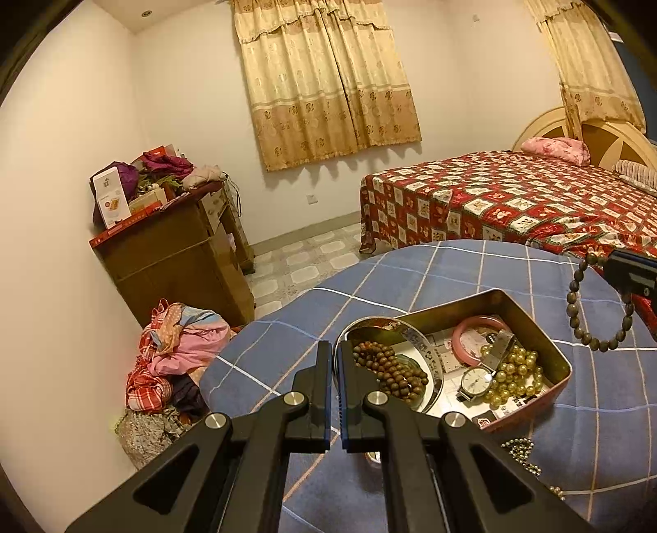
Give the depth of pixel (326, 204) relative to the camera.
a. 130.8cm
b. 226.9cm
b.

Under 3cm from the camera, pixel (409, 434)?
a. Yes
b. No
b.

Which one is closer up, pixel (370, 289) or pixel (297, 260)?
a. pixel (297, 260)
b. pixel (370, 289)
b.

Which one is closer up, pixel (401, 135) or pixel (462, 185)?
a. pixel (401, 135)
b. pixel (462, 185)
b.

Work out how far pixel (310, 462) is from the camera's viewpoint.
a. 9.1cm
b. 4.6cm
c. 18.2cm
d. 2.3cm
c.

